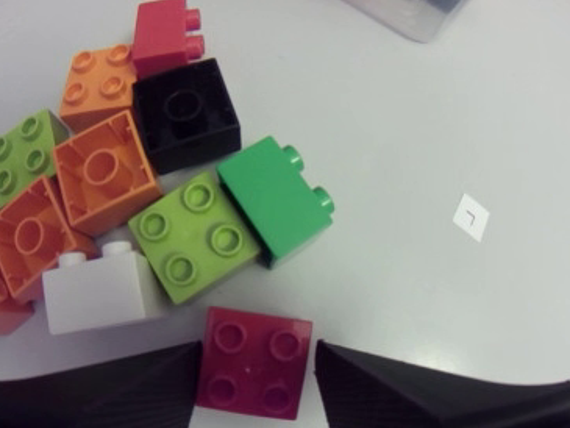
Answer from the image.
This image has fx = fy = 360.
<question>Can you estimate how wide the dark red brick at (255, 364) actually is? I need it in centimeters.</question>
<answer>3.7 cm</answer>
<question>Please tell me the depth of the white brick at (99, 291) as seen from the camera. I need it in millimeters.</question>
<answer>91 mm</answer>
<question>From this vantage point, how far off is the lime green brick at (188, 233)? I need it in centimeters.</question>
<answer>10.6 cm</answer>
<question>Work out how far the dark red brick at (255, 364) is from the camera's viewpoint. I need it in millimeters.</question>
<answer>120 mm</answer>
